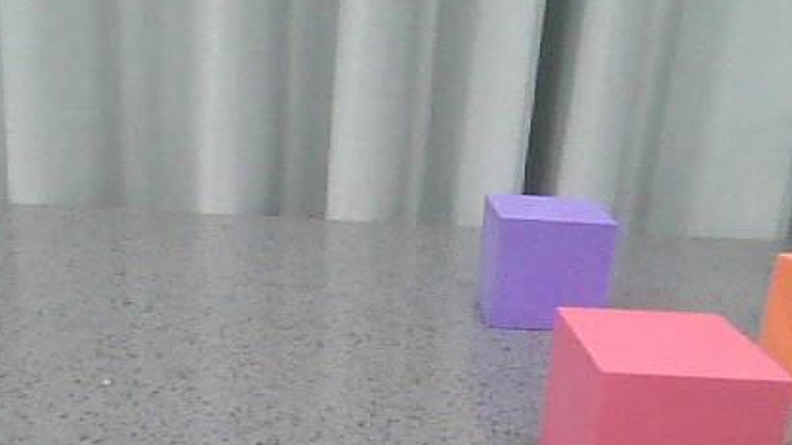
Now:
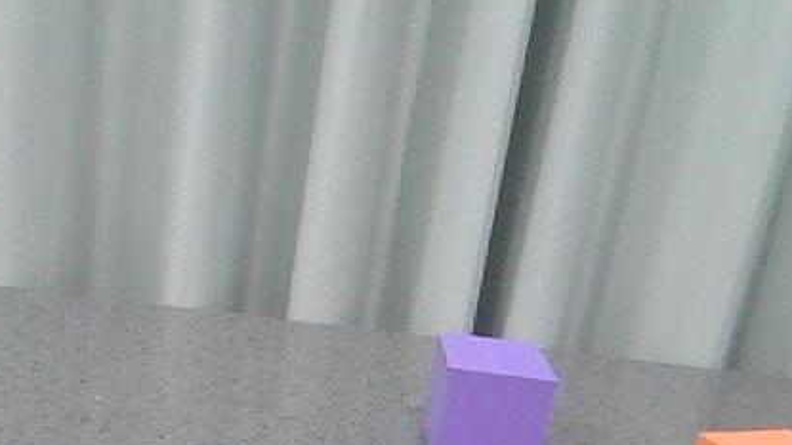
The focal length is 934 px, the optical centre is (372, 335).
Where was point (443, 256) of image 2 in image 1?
[484, 141]
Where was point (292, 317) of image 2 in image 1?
[332, 217]
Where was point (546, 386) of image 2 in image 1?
[606, 232]
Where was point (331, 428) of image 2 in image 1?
[380, 301]
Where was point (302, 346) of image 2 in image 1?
[344, 240]
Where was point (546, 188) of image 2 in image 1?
[588, 58]
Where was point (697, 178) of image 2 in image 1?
[748, 35]
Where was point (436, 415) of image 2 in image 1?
[490, 275]
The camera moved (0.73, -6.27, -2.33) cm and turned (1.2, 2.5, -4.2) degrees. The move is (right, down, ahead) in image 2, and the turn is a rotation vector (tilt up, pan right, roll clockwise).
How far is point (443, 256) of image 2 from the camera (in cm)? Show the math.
Same point in image 1: (484, 141)
Lens distortion: small
With the camera's turn undone = (484, 141) rotated by (-1.2, -2.5, 4.2) degrees = (456, 169)
Disparity in y = 169 - 256 = -87 px
Pixels from centre = 169 - 335 = -166 px
Depth = (focal length · move down - pixels from centre · move ahead) / disparity = (934 · (-6.27) - (-166) · (-2.33)) / (-87) = (-5856.18 - 386.78) / (-87) = -6242.96 / (-87) = 71.8 cm
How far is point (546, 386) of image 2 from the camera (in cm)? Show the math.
Same point in image 1: (606, 232)
Lens distortion: small
With the camera's turn undone = (606, 232) rotated by (-1.2, -2.5, 4.2) degrees = (569, 268)
Disparity in y = 268 - 386 = -118 px
Pixels from centre = 268 - 335 = -67 px
Depth = (focal length · move down - pixels from centre · move ahead) / disparity = (934 · (-6.27) - (-67) · (-2.33)) / (-118) = (-5856.18 - 156.11) / (-118) = -6012.29 / (-118) = 51.0 cm
